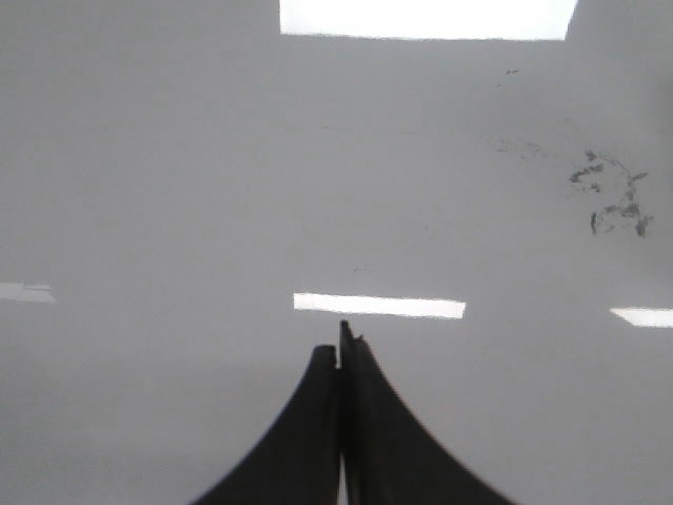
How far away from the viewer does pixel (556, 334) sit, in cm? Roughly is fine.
I'd estimate 34 centimeters.
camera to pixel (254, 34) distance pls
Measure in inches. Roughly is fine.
About 15 inches from the camera.
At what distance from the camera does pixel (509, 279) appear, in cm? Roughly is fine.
I'd say 34 centimeters.
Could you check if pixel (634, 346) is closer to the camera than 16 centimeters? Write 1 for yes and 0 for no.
0
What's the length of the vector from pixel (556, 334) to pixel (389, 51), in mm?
Approximately 224 millimeters.
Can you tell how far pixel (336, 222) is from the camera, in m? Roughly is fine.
I'd estimate 0.35 meters.
